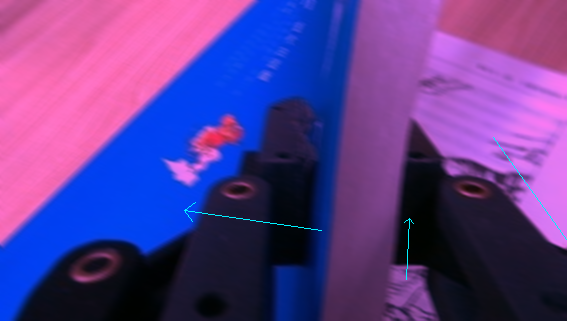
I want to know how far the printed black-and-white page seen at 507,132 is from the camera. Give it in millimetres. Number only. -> 160
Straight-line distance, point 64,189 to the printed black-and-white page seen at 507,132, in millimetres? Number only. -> 220
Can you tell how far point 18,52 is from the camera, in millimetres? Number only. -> 287
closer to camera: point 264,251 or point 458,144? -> point 264,251
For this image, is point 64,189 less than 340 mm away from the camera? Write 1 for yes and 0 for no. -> 1
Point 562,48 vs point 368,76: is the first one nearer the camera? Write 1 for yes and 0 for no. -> 0
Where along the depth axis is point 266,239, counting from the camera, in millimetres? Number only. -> 65
